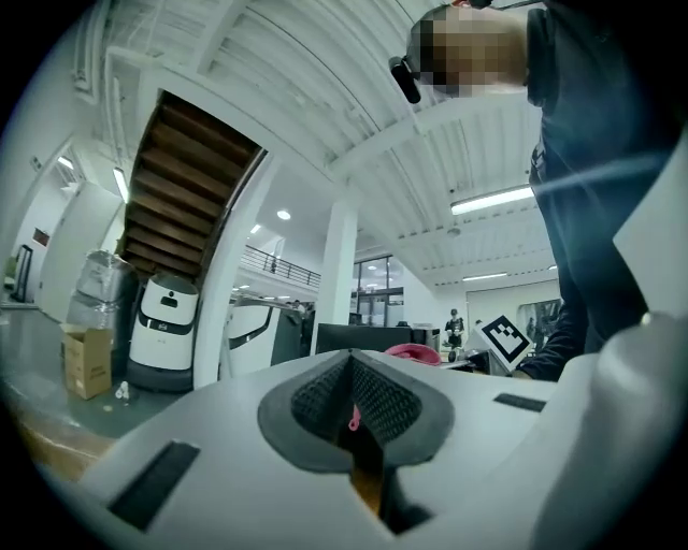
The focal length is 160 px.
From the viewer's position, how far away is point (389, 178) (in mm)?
1879

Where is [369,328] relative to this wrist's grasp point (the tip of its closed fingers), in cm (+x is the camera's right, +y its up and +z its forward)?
(6.1, -13.6, 38.5)

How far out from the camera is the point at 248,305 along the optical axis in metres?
1.32

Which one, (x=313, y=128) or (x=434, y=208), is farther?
(x=434, y=208)

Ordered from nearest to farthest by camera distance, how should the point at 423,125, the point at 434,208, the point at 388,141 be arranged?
the point at 423,125
the point at 388,141
the point at 434,208

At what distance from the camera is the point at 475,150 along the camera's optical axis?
4.081 ft

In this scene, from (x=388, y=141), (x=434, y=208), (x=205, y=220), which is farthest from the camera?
(x=434, y=208)

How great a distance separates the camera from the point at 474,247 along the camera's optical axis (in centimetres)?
304.4

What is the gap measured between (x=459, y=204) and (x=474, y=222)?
103.4 cm

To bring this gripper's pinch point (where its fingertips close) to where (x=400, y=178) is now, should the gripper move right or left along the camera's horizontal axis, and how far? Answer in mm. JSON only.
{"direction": "right", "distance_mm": 661}

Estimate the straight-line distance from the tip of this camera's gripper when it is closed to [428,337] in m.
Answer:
0.39

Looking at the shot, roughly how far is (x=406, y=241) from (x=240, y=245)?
279.3 centimetres

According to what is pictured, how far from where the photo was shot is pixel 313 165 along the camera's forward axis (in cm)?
150.1

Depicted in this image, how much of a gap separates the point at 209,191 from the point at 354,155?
5.720 ft

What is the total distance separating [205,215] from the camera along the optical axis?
1.65 m

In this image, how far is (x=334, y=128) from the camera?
131.5 cm

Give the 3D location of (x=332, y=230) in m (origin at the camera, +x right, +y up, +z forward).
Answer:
(-0.167, 0.436, 1.796)

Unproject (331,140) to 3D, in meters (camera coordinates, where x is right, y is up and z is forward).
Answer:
(-0.168, 1.362, 1.444)

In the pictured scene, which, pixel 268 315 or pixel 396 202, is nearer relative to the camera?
pixel 268 315

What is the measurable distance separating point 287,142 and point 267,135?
0.20 metres

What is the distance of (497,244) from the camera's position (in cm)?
274.8

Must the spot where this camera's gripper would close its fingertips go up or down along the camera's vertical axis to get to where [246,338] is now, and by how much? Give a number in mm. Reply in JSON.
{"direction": "down", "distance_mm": 558}

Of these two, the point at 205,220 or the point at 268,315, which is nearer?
the point at 268,315

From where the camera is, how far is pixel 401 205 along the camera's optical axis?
2301mm

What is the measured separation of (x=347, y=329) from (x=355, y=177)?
196.1 cm

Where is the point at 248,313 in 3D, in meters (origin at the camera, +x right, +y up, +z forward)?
(-0.882, -0.397, 1.294)

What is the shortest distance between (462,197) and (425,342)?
2402 millimetres
